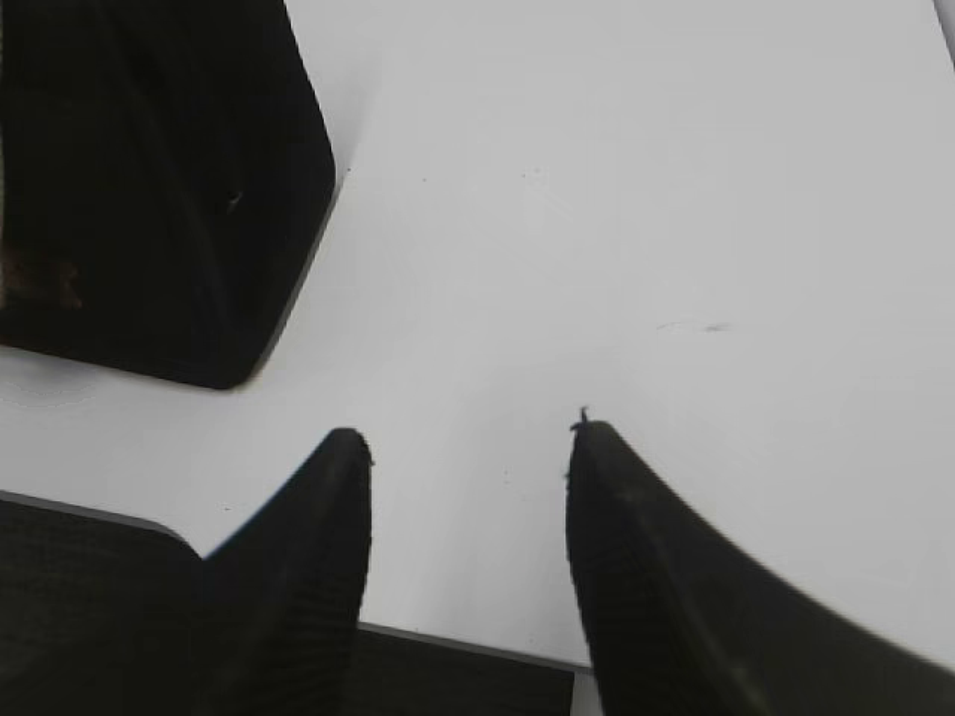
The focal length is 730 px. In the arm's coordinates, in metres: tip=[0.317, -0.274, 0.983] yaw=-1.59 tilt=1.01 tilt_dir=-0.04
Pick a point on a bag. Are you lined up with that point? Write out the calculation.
Bag: at (149, 179)
Spot straight below the gripper: (446, 690)
Gap right in the picture ≈ -0.130 m
Gap up in the picture ≈ 0.182 m
Picture right, in the arm's axes = (cos(yaw), sin(yaw)) = (cos(-1.59), sin(-1.59)) = (-0.019, -1.000)
Picture up, in the arm's axes = (-sin(yaw), cos(yaw)) = (1.000, -0.019)
Move = gap right × picture right + gap up × picture up = -0.130 × (-0.019, -1.000) + 0.182 × (1.000, -0.019) = (0.184, 0.127) m
New position = tip + move = (0.317, -0.274) + (0.184, 0.127) = (0.501, -0.147) m
Length of the move = √(0.184² + 0.127²) = 0.224 m
Lined up (within 0.02 m)? 0.224 ≥ 0.02, so no
